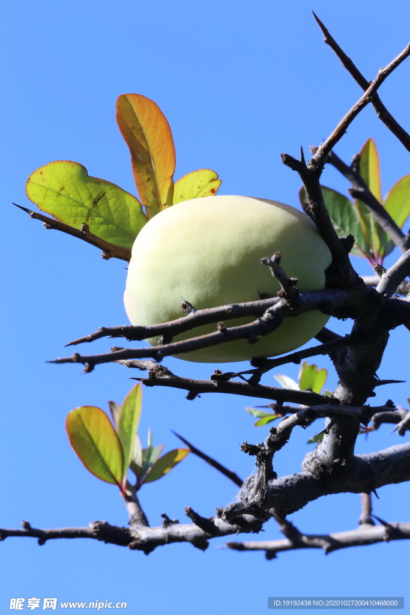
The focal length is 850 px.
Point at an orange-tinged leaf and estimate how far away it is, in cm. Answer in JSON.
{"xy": [149, 149], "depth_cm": 32.7}
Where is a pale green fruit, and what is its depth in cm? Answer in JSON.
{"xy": [224, 268], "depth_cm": 27.1}
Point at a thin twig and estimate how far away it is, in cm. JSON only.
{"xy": [80, 235], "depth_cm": 31.4}
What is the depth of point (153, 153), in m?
0.327
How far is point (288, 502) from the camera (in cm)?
36.1
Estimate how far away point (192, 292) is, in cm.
27.4
